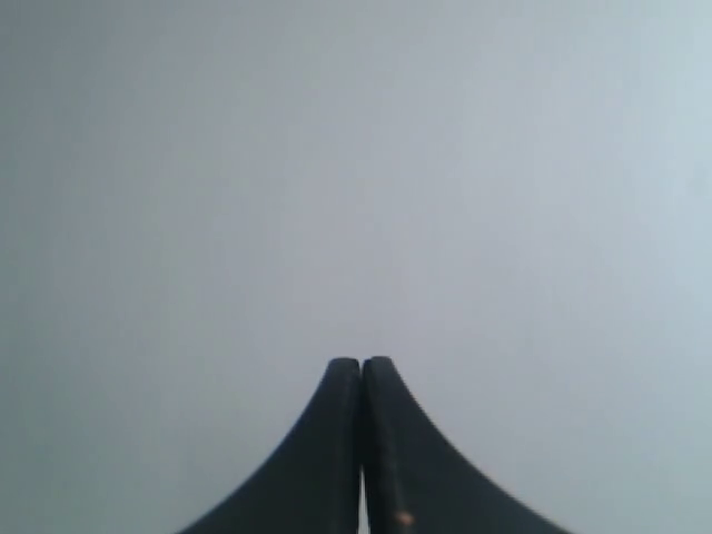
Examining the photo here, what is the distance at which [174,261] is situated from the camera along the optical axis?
2.125ft

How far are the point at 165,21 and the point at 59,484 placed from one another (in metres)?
0.54

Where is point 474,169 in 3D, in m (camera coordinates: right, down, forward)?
(0.139, -0.087, 0.633)

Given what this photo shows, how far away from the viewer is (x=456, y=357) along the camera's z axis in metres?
0.65

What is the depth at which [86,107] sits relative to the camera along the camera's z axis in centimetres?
63.1

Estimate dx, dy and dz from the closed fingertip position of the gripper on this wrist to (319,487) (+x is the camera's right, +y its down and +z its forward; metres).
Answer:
(-0.006, -0.003, -0.049)

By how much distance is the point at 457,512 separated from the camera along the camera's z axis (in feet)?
0.21

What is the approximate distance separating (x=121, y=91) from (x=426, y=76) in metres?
0.35

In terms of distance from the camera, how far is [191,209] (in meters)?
0.64

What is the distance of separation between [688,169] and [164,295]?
614 mm

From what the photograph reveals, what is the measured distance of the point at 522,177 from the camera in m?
0.63

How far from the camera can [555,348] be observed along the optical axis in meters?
0.65

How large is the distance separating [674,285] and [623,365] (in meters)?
0.11

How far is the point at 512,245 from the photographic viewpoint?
65.0 centimetres

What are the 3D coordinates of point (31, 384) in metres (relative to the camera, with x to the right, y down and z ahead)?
(-0.370, 0.160, 0.636)

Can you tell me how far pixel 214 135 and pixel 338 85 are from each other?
15.5 centimetres

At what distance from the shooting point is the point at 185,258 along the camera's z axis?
64.8 centimetres

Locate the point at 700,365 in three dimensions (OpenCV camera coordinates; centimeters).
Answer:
(40.4, 14.0, 64.6)

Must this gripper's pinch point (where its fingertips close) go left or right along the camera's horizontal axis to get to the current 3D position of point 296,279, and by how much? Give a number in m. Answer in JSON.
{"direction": "left", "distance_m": 0.070}

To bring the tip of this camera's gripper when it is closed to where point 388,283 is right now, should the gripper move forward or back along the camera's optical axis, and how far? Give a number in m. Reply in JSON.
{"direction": "forward", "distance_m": 0.532}

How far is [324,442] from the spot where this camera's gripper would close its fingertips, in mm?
38

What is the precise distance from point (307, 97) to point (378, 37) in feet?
0.34
